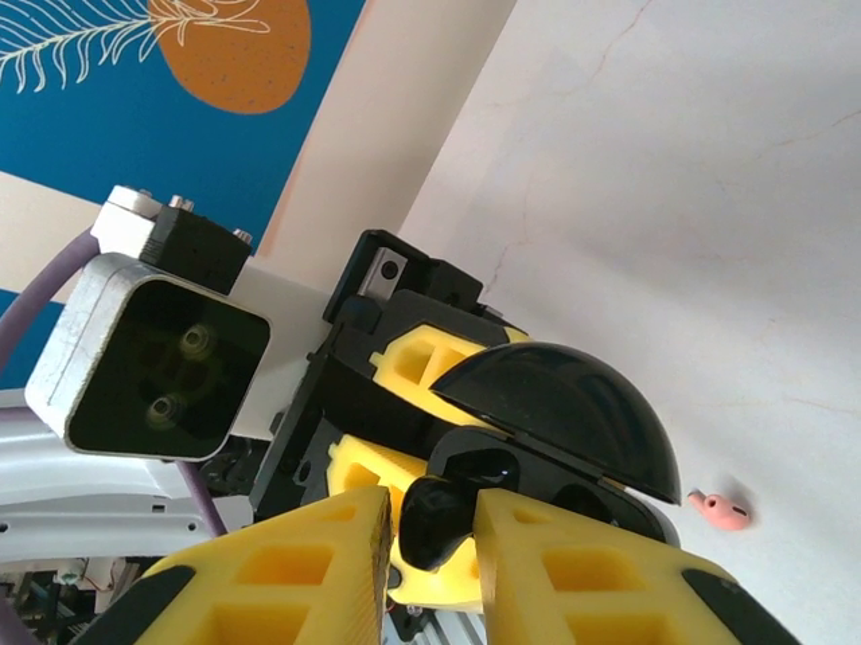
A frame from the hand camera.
**Question:** If the pink earbud @ (x=721, y=511) rolls and bumps the rounded black lid, does the rounded black lid get pushed right or left as the camera sees it?
**Answer:** left

**Question:** Asked which side of the rounded black lid the pink earbud @ (x=721, y=511) is on, which answer would be the truth, left or right?
**Answer:** right

**Question:** If a function returns true when its first argument is farther from the camera, does `check(the pink earbud @ (x=721, y=511), the rounded black lid)` return true?
**Answer:** yes

**Question:** If a sonar at the camera pinged, whose echo would come back first, the pink earbud @ (x=721, y=511) or the rounded black lid?
**Answer:** the rounded black lid

